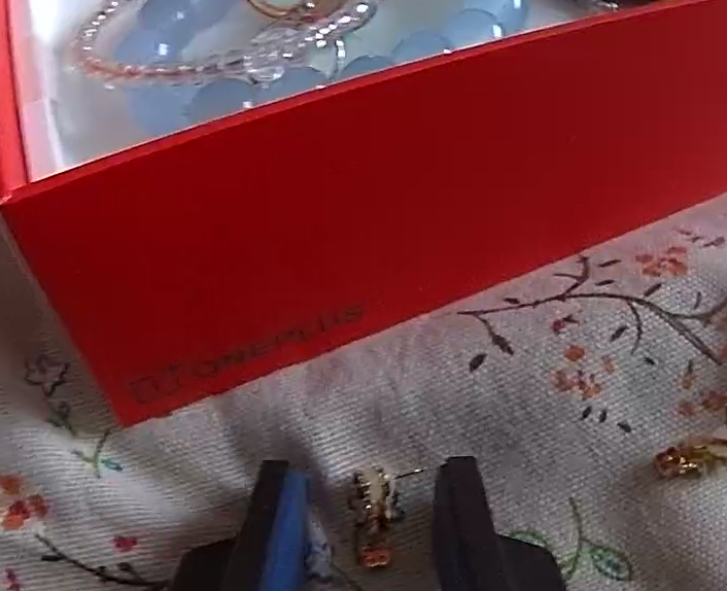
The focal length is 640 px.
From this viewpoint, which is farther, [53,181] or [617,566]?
[617,566]

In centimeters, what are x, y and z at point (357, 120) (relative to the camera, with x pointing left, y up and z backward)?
(0.1, 2.3, -9.6)

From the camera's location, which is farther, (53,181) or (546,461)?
(546,461)

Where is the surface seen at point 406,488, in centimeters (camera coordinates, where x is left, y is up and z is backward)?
(-0.7, -3.2, -12.3)

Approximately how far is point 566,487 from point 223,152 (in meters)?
0.078

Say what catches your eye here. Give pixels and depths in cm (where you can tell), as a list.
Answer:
- red box (379,201): 11.0 cm
- blue bead bracelet (461,15)
- small gold earring (376,515): 12.1 cm

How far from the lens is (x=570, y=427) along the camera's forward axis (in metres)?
0.127

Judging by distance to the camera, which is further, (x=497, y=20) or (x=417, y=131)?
(x=497, y=20)

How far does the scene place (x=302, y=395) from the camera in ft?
0.431

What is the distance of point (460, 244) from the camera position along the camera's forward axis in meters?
0.127

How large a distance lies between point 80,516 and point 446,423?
64mm

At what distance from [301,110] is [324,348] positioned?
0.054 meters

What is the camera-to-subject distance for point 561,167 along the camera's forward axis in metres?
0.121

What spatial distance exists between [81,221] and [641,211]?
106 millimetres

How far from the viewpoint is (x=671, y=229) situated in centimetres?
14.7

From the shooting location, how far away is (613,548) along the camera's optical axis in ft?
0.380

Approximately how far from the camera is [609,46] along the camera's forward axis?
0.341ft

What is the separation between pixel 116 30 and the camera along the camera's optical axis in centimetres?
12.7
